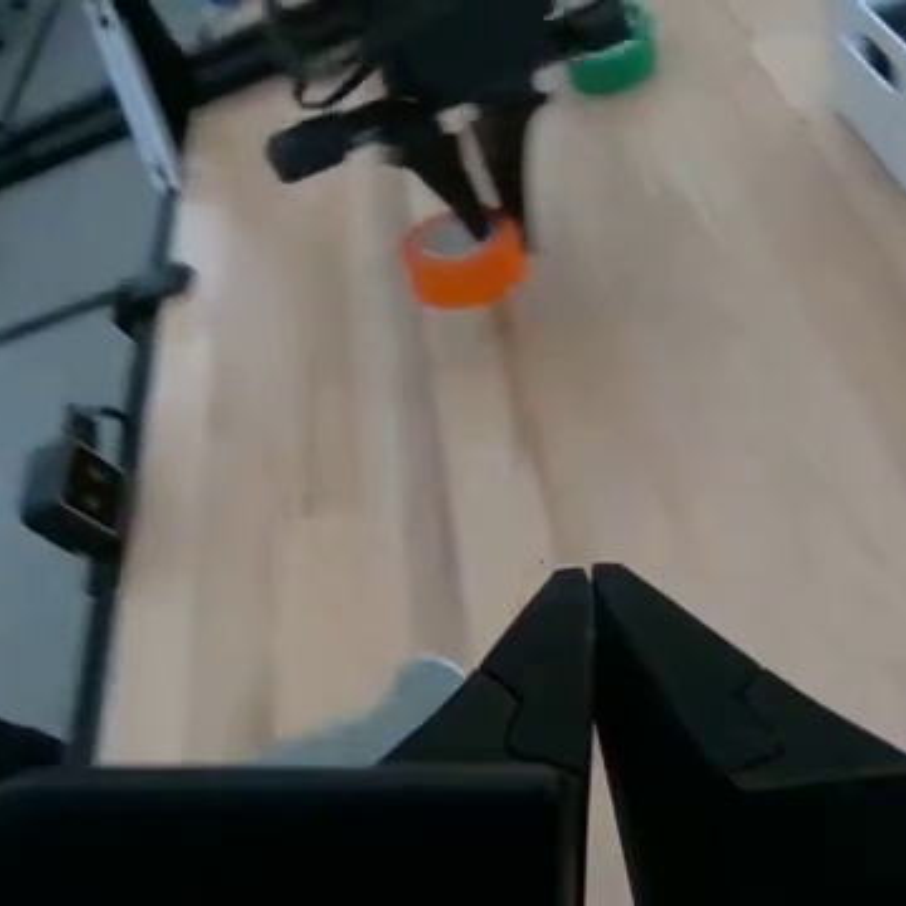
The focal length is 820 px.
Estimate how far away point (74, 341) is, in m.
2.13
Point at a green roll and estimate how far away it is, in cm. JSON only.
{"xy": [622, 76], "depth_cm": 52.2}
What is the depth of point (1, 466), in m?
1.94
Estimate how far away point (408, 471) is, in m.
0.41
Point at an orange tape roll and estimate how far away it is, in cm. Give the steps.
Pixel: (466, 273)
Endpoints: (406, 267), (523, 251)
Size in pixels = √((523 − 406)² + (267 − 251)²) = 118 px
Real size ≈ 5.9 cm
Depth = focal length × real size ÷ size in pixels = 820 × 5.9 ÷ 118 = 41.0 cm
